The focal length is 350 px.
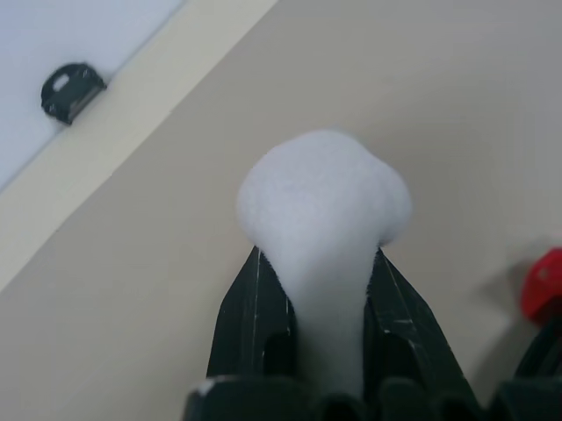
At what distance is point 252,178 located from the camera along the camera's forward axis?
7.6cm

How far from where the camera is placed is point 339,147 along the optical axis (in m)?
0.076

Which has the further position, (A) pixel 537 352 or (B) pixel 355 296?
(A) pixel 537 352

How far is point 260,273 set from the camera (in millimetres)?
67

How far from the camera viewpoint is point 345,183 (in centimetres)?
6.9

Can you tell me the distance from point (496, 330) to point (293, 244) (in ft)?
0.295

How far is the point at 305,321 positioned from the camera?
63mm

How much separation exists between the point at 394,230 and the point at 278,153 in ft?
0.101

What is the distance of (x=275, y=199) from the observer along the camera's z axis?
0.231 ft

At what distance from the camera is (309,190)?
0.068 m

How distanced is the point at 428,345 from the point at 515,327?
7.6cm

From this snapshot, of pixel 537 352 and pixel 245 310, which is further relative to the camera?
pixel 537 352

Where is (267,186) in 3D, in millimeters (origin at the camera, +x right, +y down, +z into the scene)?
(-3, -6, 73)

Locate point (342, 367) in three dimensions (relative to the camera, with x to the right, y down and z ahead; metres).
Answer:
(0.012, 0.029, 0.065)

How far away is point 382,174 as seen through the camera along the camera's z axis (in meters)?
0.074

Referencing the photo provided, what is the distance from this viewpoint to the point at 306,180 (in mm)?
70

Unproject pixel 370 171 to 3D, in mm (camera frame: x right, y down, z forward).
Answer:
(19, -9, 73)

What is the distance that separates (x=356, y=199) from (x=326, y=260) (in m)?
0.014

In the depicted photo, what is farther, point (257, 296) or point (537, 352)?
point (537, 352)
